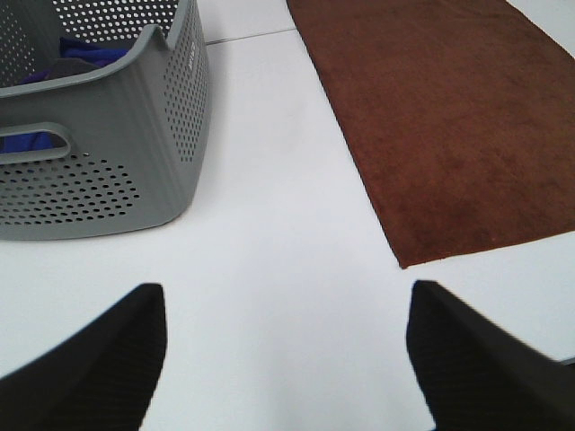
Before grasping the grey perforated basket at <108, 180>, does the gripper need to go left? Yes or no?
Yes
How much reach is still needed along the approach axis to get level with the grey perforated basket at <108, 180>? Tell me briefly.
270mm.
